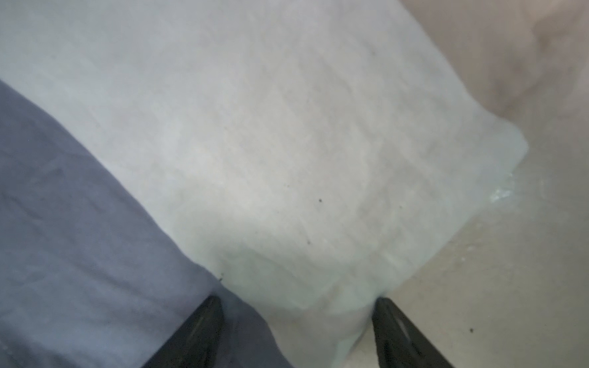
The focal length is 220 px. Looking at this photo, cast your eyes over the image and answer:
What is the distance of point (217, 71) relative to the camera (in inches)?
3.46

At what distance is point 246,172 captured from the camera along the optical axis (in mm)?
91

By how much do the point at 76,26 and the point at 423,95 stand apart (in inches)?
5.36

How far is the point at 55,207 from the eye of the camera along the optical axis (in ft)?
0.293

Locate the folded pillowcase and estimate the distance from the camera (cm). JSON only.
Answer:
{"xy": [294, 143], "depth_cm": 9.0}

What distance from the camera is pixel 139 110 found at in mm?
87

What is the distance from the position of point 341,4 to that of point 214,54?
0.053 m

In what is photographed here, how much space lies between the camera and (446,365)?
0.199 ft

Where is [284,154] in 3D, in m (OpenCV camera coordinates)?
(-0.004, -0.011, 0.091)

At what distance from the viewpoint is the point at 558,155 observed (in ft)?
0.306

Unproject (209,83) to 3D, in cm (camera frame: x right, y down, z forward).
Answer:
(-3.3, -3.7, 8.8)

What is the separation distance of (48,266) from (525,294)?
203mm

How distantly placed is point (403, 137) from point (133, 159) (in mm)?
108

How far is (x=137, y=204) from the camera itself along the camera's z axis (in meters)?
0.091

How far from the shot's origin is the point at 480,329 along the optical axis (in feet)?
0.322
